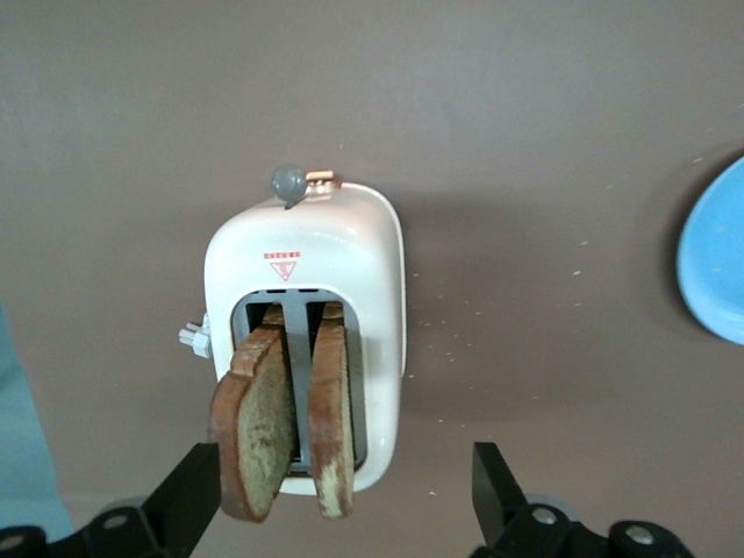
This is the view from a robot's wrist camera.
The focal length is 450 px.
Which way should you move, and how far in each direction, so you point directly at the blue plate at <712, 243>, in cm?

To center the blue plate at <712, 243> on the tool axis, the gripper moves 32.2 cm right and 7.7 cm up.

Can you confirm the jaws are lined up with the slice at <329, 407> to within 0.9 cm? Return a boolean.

false

